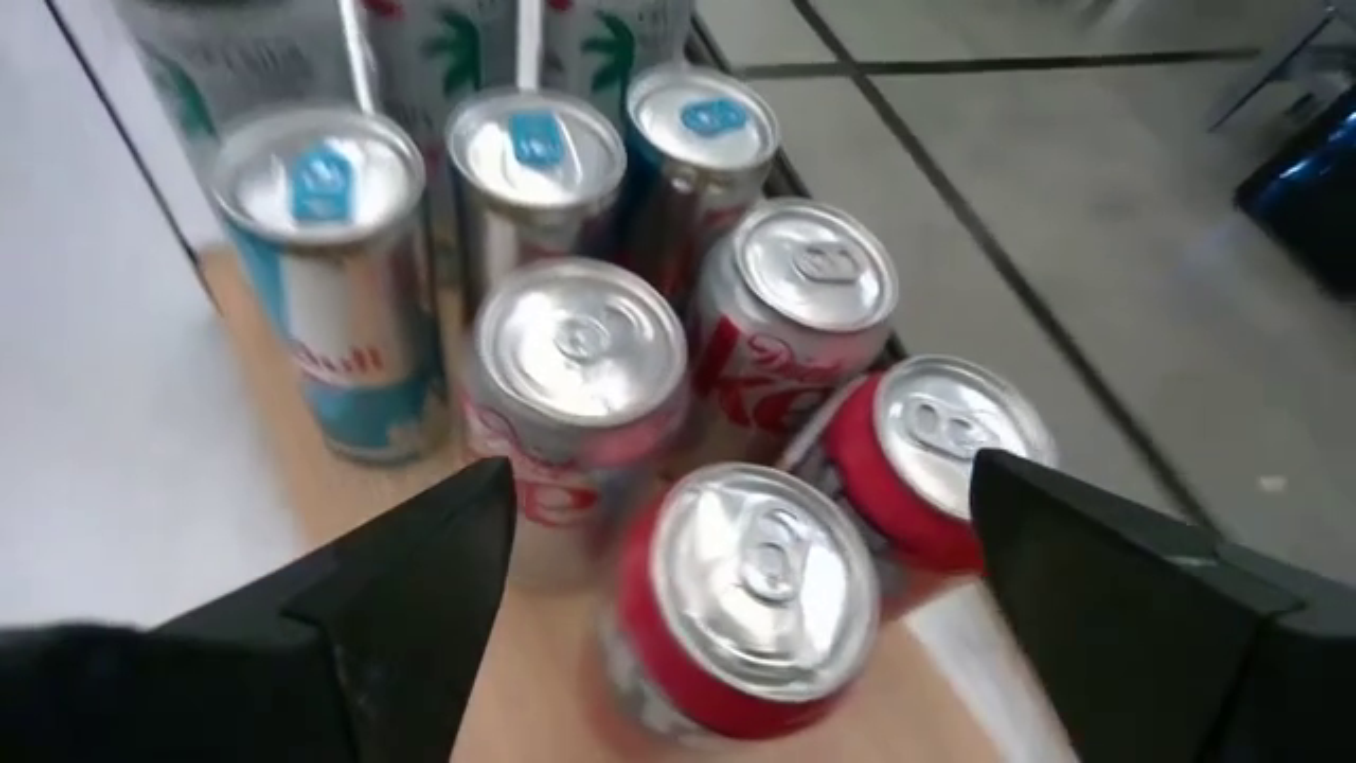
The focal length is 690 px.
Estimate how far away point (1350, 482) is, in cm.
167.3
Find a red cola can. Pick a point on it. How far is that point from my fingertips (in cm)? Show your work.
Where the fingertips would meet: pixel (737, 497), depth ~ 10.9 cm
Red cola can: pixel (742, 613), depth ~ 15.2 cm
Forward = object depth - fingertip depth = 15.2 - 10.9 = 4.3 cm
Right of the fingertips ~ 0.5 cm
Down from the fingertips ~ 3.3 cm
Straight-line distance = sqrt(forward**2 + right**2 + down**2) = sqrt(4.3**2 + 0.5**2 + 3.3**2) = 5.4 cm
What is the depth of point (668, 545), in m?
0.159
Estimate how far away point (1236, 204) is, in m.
2.264
